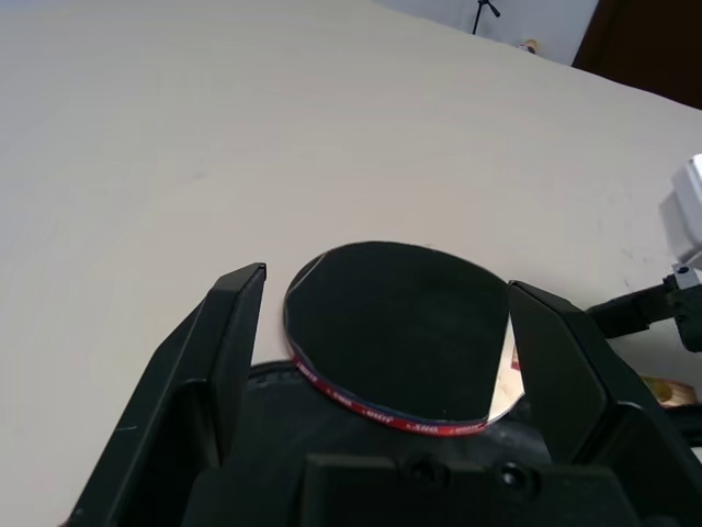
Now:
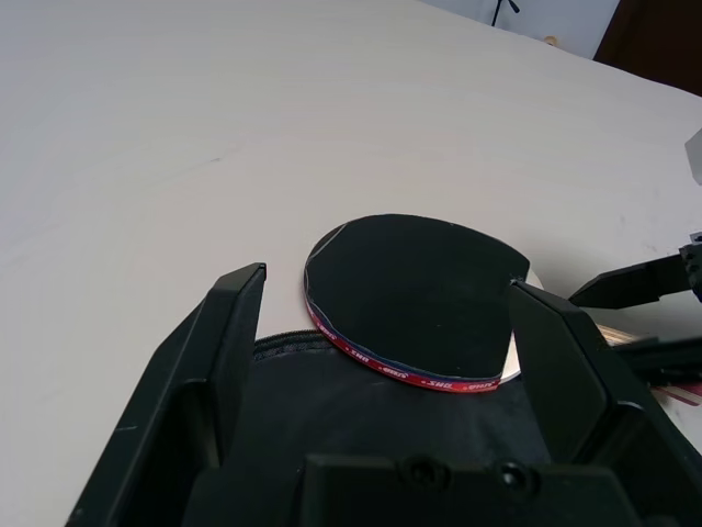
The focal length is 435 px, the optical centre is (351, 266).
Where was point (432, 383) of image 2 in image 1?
[418, 427]
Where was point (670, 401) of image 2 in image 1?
hidden
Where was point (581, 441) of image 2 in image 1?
on the gripper
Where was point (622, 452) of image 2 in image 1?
on the gripper
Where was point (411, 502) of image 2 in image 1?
on the gripper
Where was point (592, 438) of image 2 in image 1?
on the gripper
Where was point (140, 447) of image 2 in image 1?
on the gripper
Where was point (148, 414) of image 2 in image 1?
on the gripper
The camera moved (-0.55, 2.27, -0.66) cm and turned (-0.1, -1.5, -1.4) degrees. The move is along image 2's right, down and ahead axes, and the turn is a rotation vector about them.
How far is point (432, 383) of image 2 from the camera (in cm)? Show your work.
In image 1: (418, 427)
Lens distortion: small
With the camera's turn undone = (418, 427) rotated by (0.1, 1.5, 1.4) degrees = (426, 429)
Disparity in y = 429 - 383 = 46 px
Pixels from centre = 429 - 266 = 163 px
Depth = (focal length · move down - pixels from centre · move ahead) / disparity = (435 · 2.27 - 163 · (-0.66)) / 46 = (987.45 - (-107.58)) / 46 = 1095.03 / 46 = 23.8 cm
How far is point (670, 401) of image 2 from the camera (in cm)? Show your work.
In image 1: hidden, so can't triangulate
Estimated depth ≈ 25.5 cm
